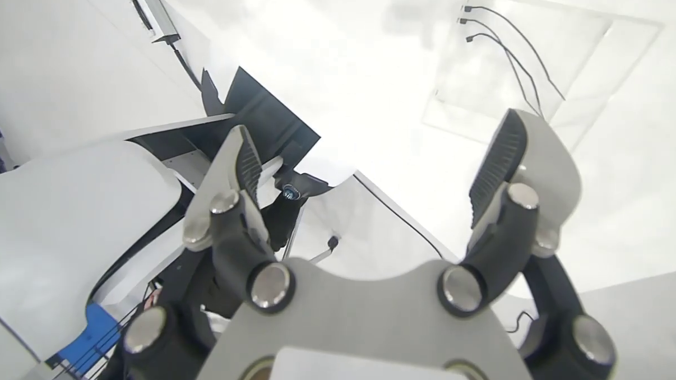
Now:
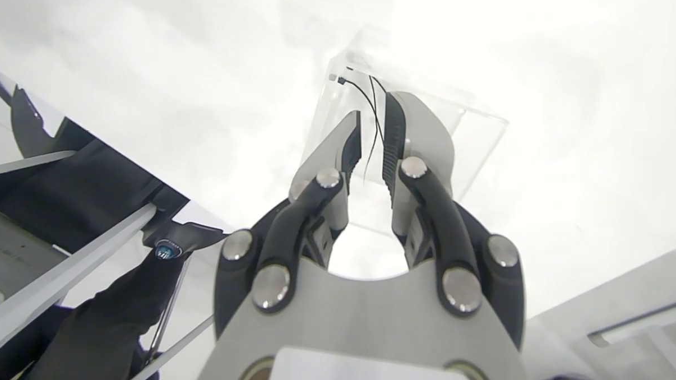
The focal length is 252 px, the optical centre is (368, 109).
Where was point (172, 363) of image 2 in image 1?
hidden
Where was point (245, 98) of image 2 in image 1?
[351, 48]
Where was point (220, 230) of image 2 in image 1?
[326, 182]
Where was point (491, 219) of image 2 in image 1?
[585, 164]
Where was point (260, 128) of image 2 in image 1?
[361, 71]
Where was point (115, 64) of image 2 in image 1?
[271, 30]
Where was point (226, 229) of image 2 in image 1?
[330, 183]
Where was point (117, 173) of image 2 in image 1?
[260, 130]
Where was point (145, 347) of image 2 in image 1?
hidden
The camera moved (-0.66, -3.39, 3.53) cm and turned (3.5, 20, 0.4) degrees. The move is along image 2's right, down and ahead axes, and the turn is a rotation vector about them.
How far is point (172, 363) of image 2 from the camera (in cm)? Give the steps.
In image 1: hidden, so can't triangulate
Depth by eye ≈ 159.6 cm
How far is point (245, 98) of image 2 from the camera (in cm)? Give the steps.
In image 1: (351, 48)
Lens distortion: small
Without the rotation = (351, 48) rotated by (-3.5, -20, -0.4) degrees = (257, 60)
Parallax in y = 60 - 98 = -38 px
Pixels from centre = 60 - 109 = -49 px
Depth = (focal length * move down - pixels from centre * move ahead) / parallax = (252 * (-3.39) - (-49) * 3.53) / (-38) = (-854.28 - (-172.97)) / (-38) = -681.31 / (-38) = 17.9 cm
